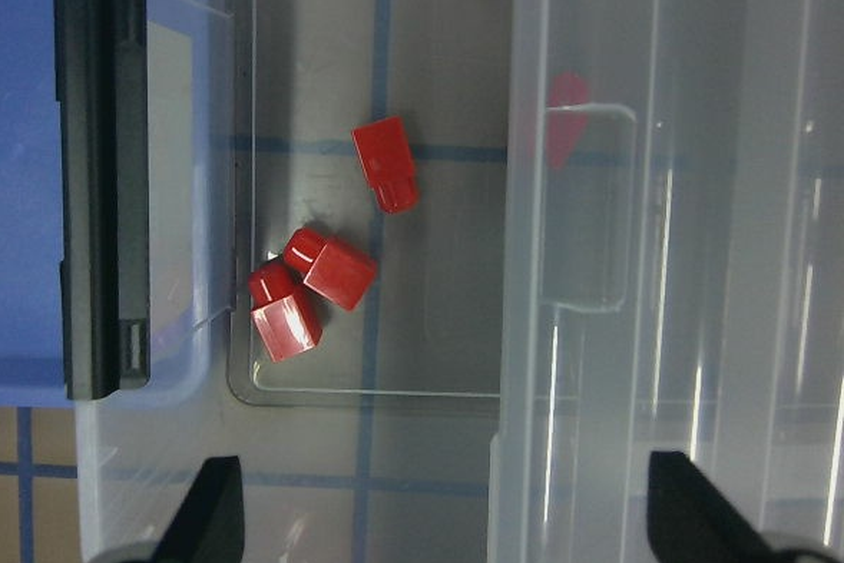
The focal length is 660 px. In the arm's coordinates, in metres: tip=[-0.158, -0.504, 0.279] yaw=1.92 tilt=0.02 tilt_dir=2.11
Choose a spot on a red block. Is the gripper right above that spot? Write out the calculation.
Red block: pixel (338, 272)
Where the gripper would land: (401, 267)
Offset right in the picture ≈ -0.040 m
Offset up in the picture ≈ 0.004 m
Picture right, in the arm's axes = (cos(yaw), sin(yaw)) = (cos(1.92), sin(1.92)) = (-0.342, 0.940)
Picture up, in the arm's axes = (-sin(yaw), cos(yaw)) = (-0.940, -0.342)
Move = offset right × picture right + offset up × picture up = -0.040 × (-0.342, 0.940) + 0.004 × (-0.940, -0.342) = (0.010, -0.039) m
Target = tip + move = (-0.158, -0.504) + (0.010, -0.039) = (-0.148, -0.543) m
Distance to move = √(0.010² + (-0.039)²) = 0.040 m
Lined up (within 0.02 m)? 0.040 ≥ 0.02, so no
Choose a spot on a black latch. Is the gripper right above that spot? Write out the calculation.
Black latch: pixel (101, 0)
Where the gripper would land: (401, 267)
Offset right in the picture ≈ -0.121 m
Offset up in the picture ≈ 0.139 m
Picture right, in the arm's axes = (cos(yaw), sin(yaw)) = (cos(1.92), sin(1.92)) = (-0.342, 0.940)
Picture up, in the arm's axes = (-sin(yaw), cos(yaw)) = (-0.940, -0.342)
Move = offset right × picture right + offset up × picture up = -0.121 × (-0.342, 0.940) + 0.139 × (-0.940, -0.342) = (-0.089, -0.161) m
Target = tip + move = (-0.158, -0.504) + (-0.089, -0.161) = (-0.247, -0.665) m
Distance to move = √((-0.089)² + (-0.161)²) = 0.184 m
Lined up (within 0.02 m)? 0.184 ≥ 0.02, so no
